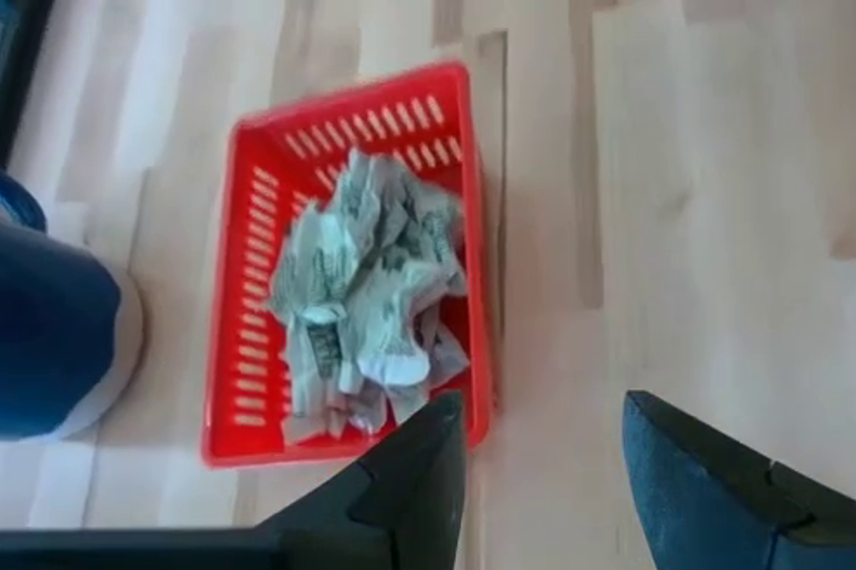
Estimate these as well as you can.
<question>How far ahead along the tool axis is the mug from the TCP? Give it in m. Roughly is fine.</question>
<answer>0.14 m from the fingertips.</answer>
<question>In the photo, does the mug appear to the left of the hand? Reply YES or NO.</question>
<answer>YES.</answer>
